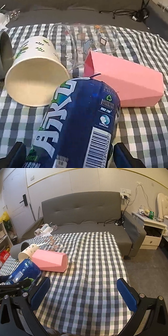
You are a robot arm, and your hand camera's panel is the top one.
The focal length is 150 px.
[request] From the viewpoint of this shot, is the white cup at pixel column 35, row 72 under 0.08 m away?
[reply] no
[request] How far from the camera would you say the blue bottle cup at pixel column 75, row 134 is? Tell me briefly.
[reply] Looks like 0.089 m.
[request] Find the real distance, not the image one, between the blue bottle cup at pixel column 75, row 134 and the white cup at pixel column 35, row 72. Tell me briefly.
[reply] Best guess: 0.091 m.
[request] What depth would a depth sensor at the camera report for the spot at column 58, row 84? Tell me briefly.
[reply] About 0.169 m.
[request] Let me check the distance from the spot at column 56, row 14 to the pink cup at pixel column 124, row 84. Tell me briefly.
[reply] Around 0.845 m, point to point.
[request] Checking: how far is the pink cup at pixel column 124, row 84 from my camera right now? Tell me briefly.
[reply] Somewhere near 0.147 m.
[request] The spot at column 56, row 14: less than 0.5 m from camera?
[reply] no
[request] the depth at the spot at column 119, row 25? Answer in a sentence.
[reply] It's about 0.812 m away.
